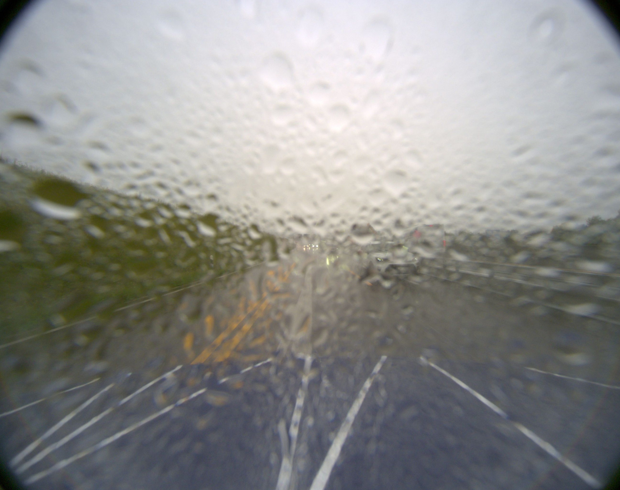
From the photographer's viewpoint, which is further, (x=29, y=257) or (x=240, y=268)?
(x=240, y=268)

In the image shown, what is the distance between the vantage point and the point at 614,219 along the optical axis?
171ft

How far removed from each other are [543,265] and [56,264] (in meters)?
23.0

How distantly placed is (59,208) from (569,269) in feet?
87.0

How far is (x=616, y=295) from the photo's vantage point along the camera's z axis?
5.95m

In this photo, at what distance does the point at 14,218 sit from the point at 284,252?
32411 millimetres

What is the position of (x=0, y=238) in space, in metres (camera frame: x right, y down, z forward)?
(-11.26, -0.31, 7.89)

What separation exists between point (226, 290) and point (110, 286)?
485 cm

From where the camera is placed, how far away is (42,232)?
30.9 ft

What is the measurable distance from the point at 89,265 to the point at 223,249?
48.4 ft

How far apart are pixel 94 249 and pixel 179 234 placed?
9.65m

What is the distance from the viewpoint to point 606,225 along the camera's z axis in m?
51.9

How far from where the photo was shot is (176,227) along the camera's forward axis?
2099 centimetres

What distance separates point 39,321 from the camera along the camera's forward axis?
4.82m

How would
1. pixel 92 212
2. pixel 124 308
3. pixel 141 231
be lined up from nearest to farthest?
pixel 124 308
pixel 92 212
pixel 141 231

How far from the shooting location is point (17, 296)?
21.5 feet

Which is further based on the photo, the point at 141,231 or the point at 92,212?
the point at 141,231

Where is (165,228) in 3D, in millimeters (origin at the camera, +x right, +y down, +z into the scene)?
(-12674, -1657, 18996)

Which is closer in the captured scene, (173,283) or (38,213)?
(173,283)

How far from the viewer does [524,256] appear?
42.6 feet

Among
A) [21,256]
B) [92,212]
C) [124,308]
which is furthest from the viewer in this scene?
[92,212]

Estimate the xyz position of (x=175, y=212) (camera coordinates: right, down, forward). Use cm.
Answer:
(-1598, -416, 2562)

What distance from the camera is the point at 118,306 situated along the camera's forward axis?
6439 mm
